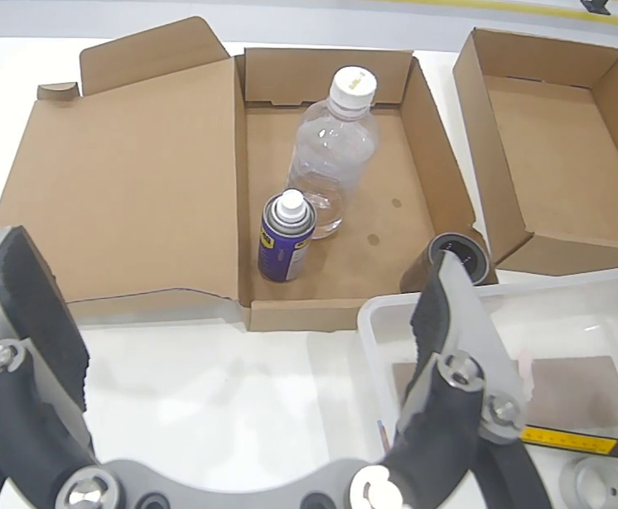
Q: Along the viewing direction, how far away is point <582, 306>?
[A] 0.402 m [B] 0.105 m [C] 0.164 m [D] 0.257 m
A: A
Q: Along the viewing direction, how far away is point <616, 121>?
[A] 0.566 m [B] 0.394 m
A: A
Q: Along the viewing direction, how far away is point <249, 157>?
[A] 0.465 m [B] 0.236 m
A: A
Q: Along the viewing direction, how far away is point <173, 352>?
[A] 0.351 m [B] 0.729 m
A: A
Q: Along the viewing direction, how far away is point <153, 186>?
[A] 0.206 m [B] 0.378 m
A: B
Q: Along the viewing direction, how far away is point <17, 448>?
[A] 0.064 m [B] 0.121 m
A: A
